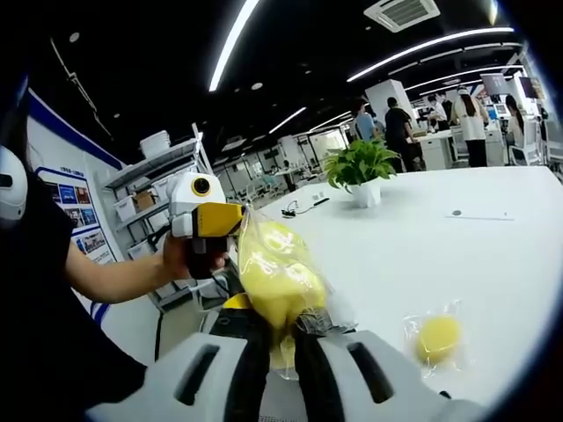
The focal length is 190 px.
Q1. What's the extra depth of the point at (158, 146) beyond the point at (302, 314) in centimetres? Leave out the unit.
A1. 174.4

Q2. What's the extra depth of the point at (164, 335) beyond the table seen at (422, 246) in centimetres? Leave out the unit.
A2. 94.1

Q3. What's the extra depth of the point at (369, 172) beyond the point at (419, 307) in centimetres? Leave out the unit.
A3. 48.8

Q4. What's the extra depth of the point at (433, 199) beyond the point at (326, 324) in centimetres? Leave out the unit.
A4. 52.1

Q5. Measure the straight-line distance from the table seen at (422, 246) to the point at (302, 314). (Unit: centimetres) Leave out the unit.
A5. 51.1

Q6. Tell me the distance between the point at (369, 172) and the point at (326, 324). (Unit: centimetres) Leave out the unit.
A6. 79.2

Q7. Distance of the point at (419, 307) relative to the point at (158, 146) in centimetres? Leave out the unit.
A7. 257.2

